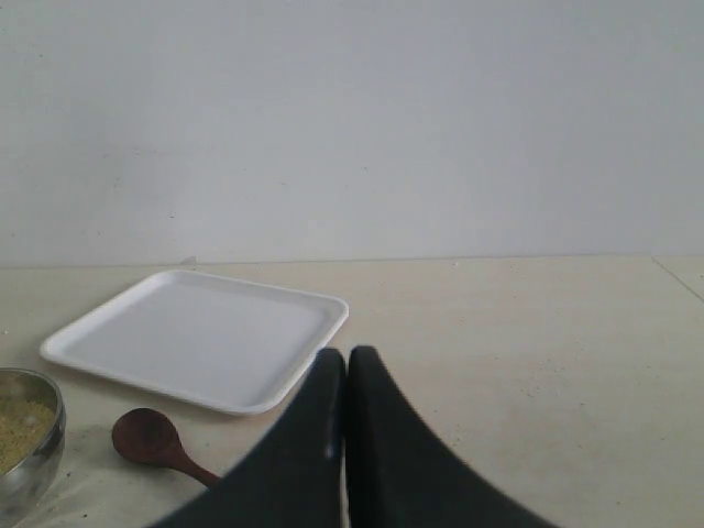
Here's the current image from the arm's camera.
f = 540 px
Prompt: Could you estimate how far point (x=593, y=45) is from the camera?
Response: 0.595 metres

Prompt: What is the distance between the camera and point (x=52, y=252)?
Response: 0.706 metres

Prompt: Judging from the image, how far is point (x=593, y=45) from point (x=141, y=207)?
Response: 0.558 metres

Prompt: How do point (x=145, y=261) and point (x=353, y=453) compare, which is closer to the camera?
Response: Point (x=353, y=453)

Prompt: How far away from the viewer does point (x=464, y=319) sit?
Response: 0.570 metres

